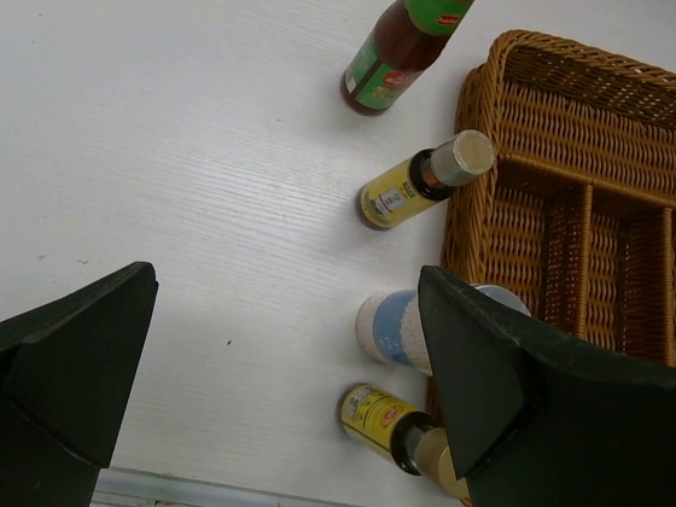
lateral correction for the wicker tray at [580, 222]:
right
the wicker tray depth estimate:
40.1 centimeters
